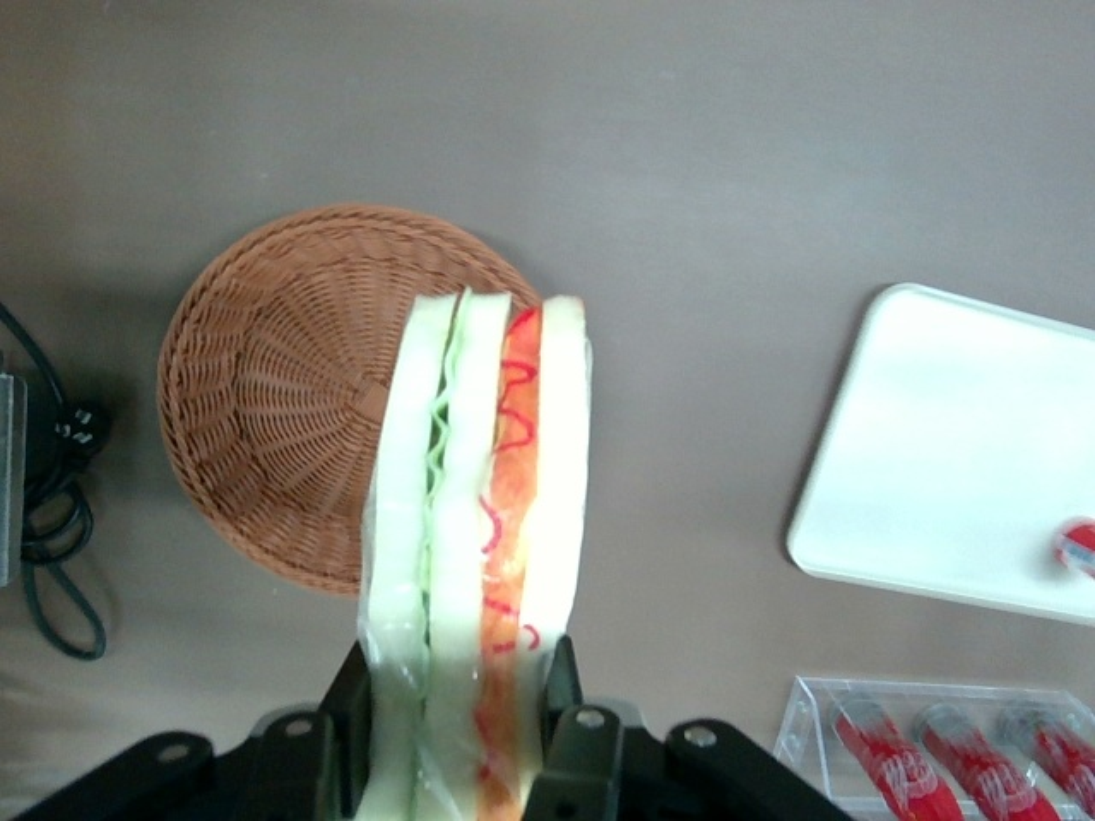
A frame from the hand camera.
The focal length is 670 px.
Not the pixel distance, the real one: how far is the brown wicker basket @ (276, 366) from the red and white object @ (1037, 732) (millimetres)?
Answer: 796 millimetres
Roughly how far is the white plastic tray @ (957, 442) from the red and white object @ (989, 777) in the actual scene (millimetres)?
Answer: 318 millimetres
